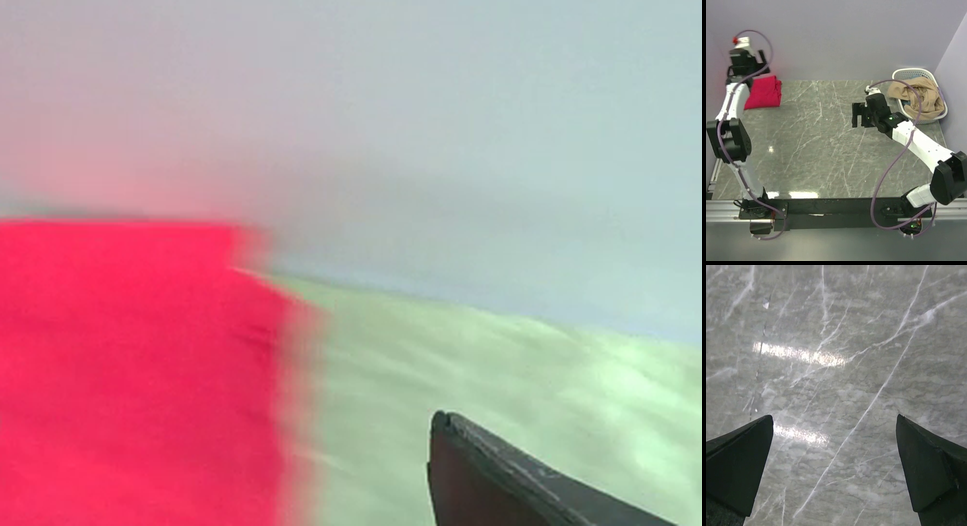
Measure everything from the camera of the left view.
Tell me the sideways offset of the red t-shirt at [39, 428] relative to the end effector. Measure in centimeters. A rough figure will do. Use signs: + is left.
+10

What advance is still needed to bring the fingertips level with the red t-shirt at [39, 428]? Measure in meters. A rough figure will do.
0.13

